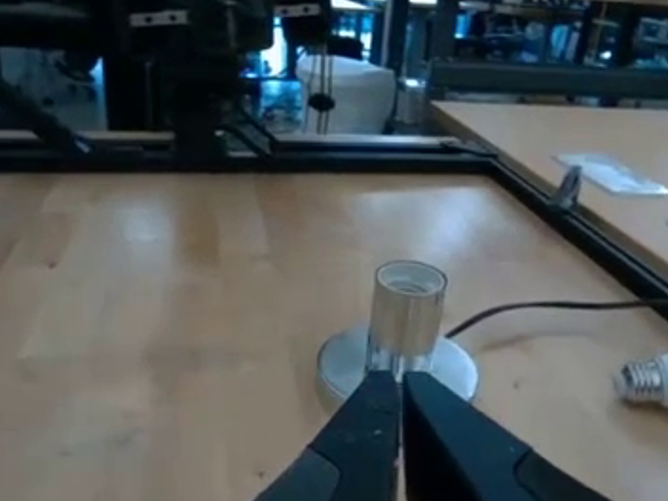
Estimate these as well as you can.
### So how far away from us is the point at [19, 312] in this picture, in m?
Roughly 0.428 m.

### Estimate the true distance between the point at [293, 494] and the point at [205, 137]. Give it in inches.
Roughly 26.9 in.

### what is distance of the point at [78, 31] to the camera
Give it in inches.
Roughly 41.1 in.

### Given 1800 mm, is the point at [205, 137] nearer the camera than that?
Yep.

